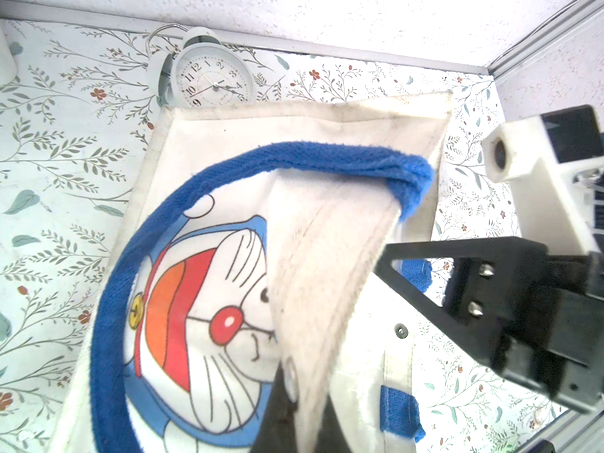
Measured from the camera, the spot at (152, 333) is 146 mm away.
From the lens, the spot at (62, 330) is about 268 mm away.
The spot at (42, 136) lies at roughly 288 mm from the camera.
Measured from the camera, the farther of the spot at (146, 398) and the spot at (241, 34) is the spot at (241, 34).
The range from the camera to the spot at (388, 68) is 486 mm.
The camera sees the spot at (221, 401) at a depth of 122 mm.
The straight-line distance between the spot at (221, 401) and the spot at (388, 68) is 555 mm.
